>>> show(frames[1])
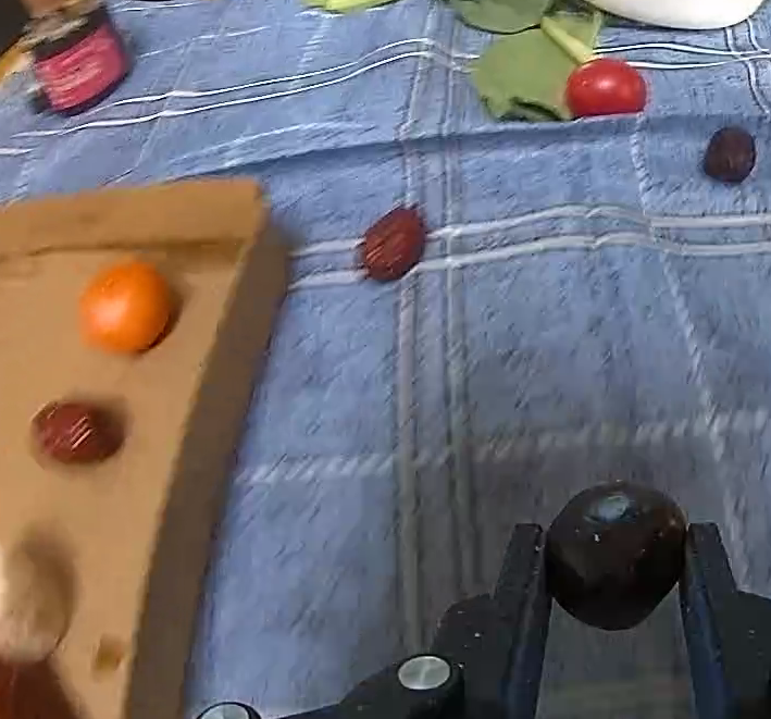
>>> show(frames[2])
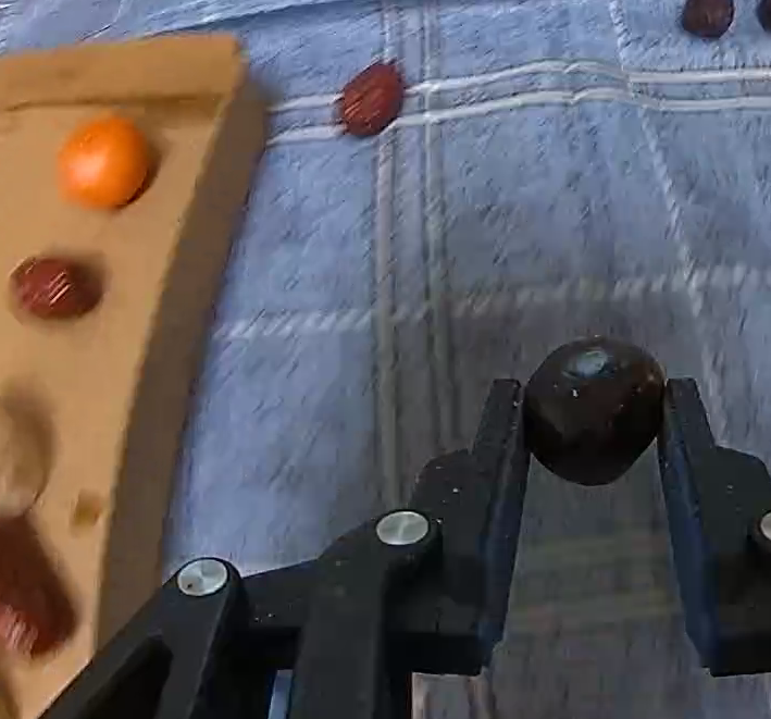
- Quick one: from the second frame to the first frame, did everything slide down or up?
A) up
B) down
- B) down
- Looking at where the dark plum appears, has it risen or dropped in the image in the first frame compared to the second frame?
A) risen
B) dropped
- B) dropped
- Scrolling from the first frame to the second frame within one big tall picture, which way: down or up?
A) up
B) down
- B) down
